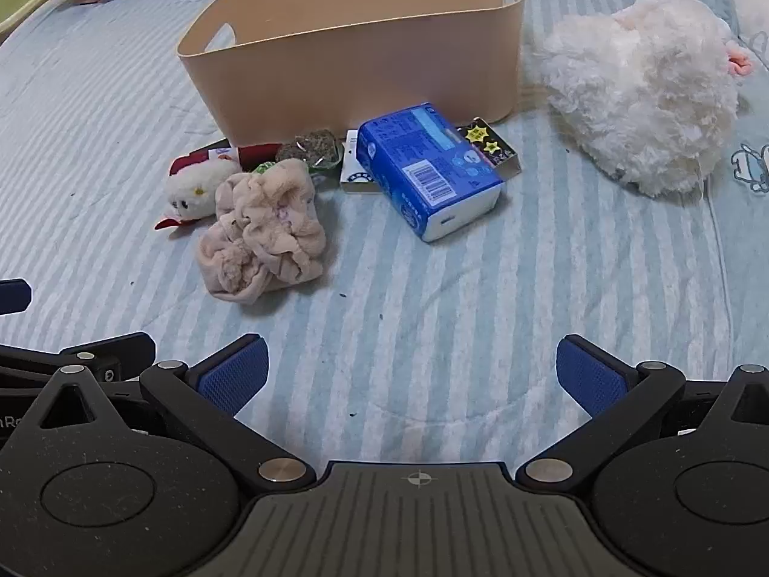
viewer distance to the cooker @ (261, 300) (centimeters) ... No cooker visible.
the fluffy white plush @ (639, 88) z-depth (centimeters) ... 29
crumpled beige cloth pixel ... (264, 226)
blue tissue pack in frame ... Yes.
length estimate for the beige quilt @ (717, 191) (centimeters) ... Not in view.
